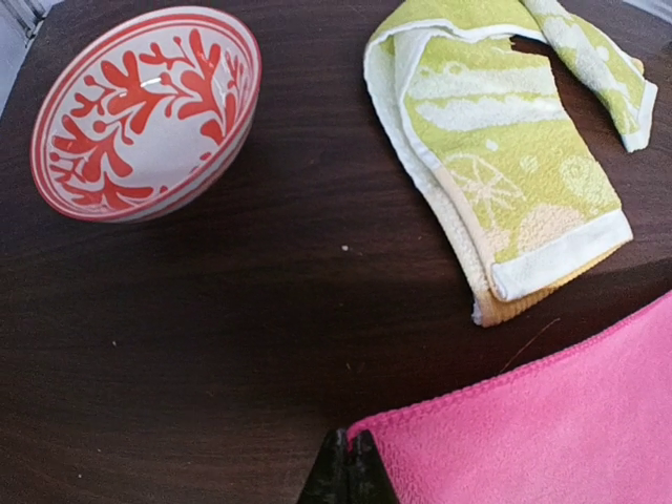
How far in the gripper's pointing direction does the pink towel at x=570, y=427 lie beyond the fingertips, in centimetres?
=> 3.3 centimetres ahead.
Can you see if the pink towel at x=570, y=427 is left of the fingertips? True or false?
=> false
